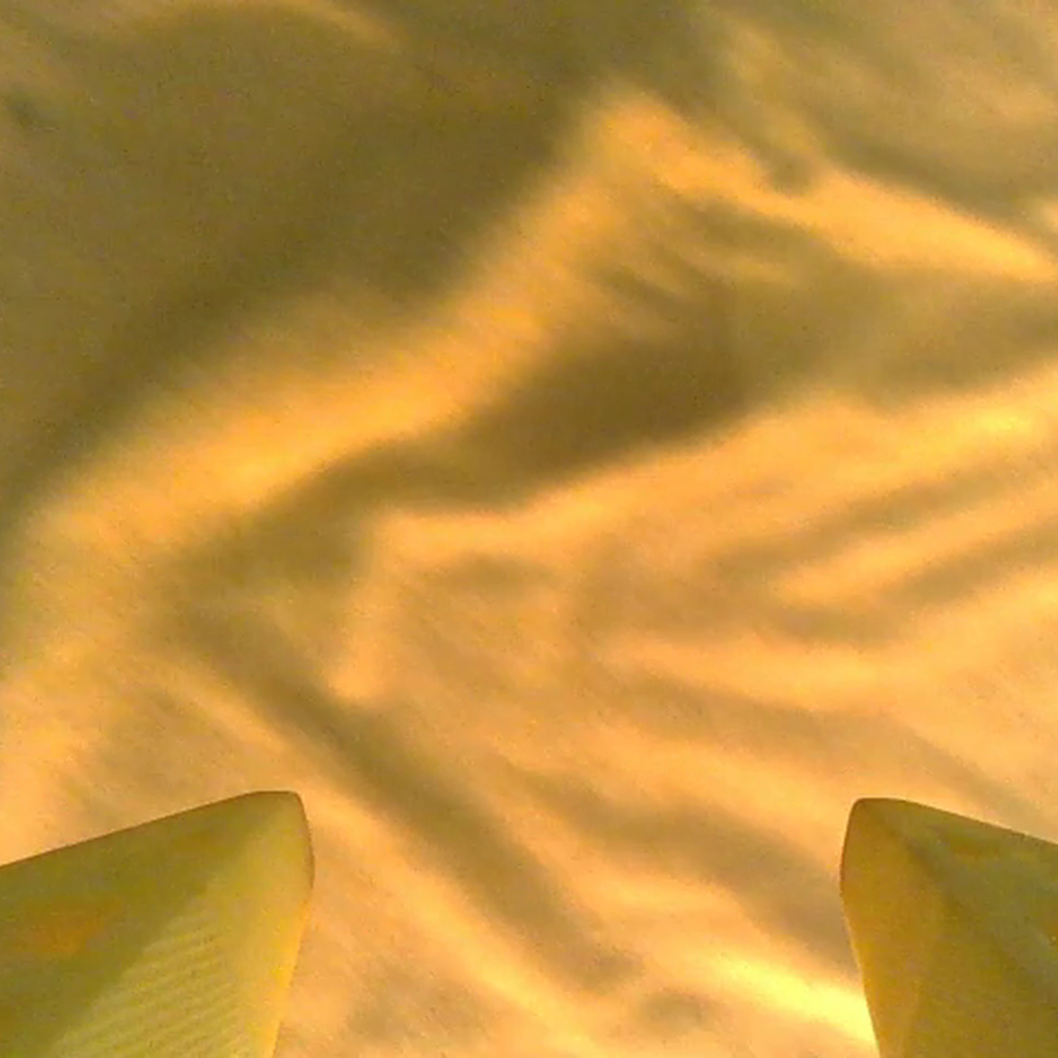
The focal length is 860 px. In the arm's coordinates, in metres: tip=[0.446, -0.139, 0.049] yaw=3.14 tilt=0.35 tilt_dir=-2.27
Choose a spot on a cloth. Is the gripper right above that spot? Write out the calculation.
Cloth: at (589, 441)
Going straight down, the gripper lands at: (521, 712)
Error right in the picture: about 0.010 m
Error up in the picture: about 0.039 m
Picture right, in the arm's axes = (cos(yaw), sin(yaw)) = (cos(3.14), sin(3.14)) = (-1.000, 0.002)
Picture up, in the arm's axes = (-sin(yaw), cos(yaw)) = (-0.002, -1.000)
Move = error right * picture right + error up * picture up = 0.010 * (-1.000, 0.002) + 0.039 * (-0.002, -1.000) = (-0.010, -0.039) m
Goal = tip + move = (0.446, -0.139) + (-0.010, -0.039) = (0.436, -0.178) m
Distance to move = sqrt((-0.010)^2 + (-0.039)^2) = 0.040 m
Lined up (within 0.02 m)? 0.040 >= 0.02, so no
